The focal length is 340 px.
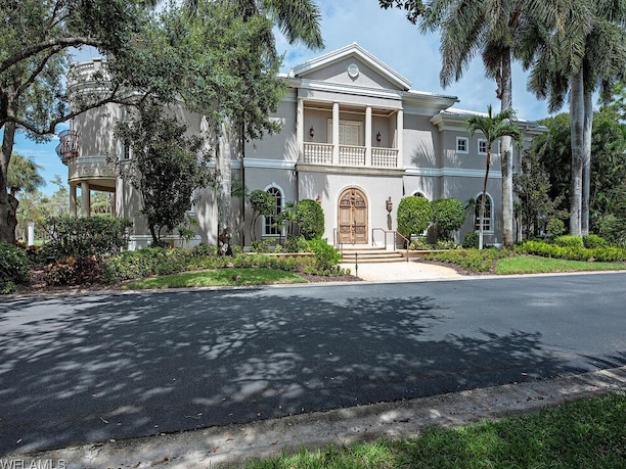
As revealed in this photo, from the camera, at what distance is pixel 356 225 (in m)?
18.2

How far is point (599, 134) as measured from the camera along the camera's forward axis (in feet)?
67.1

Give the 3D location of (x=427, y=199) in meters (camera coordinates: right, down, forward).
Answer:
(6.14, -1.87, 18.48)

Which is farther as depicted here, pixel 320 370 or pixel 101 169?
pixel 101 169

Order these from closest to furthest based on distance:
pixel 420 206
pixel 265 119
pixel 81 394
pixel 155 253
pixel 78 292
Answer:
pixel 81 394, pixel 78 292, pixel 155 253, pixel 265 119, pixel 420 206

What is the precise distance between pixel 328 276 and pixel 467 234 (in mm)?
11119

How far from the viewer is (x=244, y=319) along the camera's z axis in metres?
6.36

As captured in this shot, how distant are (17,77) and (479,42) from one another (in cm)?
1971

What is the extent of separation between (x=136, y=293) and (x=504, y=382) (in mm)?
8567

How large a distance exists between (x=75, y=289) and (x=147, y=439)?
28.2 feet

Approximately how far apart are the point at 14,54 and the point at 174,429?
1135cm

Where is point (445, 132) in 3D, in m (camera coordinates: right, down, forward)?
(7.76, -5.99, 20.12)

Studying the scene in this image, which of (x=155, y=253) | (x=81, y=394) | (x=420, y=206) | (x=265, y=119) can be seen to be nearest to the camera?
(x=81, y=394)

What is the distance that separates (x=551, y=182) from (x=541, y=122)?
18909 millimetres

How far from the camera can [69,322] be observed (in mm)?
6193

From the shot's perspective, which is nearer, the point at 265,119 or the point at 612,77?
the point at 265,119

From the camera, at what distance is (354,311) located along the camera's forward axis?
7.07 m

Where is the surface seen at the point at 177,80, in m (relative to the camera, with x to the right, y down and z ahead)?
(-3.57, -4.07, 9.09)

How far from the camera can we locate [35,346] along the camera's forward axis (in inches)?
193

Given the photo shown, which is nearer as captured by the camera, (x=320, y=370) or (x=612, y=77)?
(x=320, y=370)

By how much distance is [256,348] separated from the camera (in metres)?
4.75

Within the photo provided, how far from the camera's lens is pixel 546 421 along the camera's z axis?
282cm

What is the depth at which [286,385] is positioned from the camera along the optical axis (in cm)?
363
